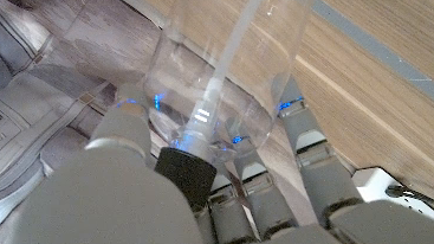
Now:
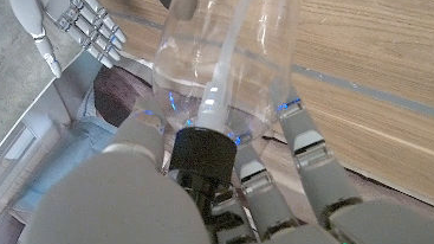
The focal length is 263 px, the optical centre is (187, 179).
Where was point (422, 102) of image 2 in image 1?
[326, 0]
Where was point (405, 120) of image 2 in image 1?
[306, 28]
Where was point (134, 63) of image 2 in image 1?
out of view
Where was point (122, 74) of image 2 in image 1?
out of view
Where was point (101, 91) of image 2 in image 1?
out of view
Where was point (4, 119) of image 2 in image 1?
out of view
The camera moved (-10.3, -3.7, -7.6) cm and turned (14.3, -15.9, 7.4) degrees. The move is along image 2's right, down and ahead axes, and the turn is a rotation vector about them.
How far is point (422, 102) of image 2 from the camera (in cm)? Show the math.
Same point in image 1: (326, 0)
Lens distortion: small, but non-square pixels can throw off triangulation
Estimated depth: about 35.1 cm
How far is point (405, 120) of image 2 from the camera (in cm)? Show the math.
Same point in image 1: (306, 28)
Lens distortion: small, but non-square pixels can throw off triangulation
Estimated depth: about 39.9 cm
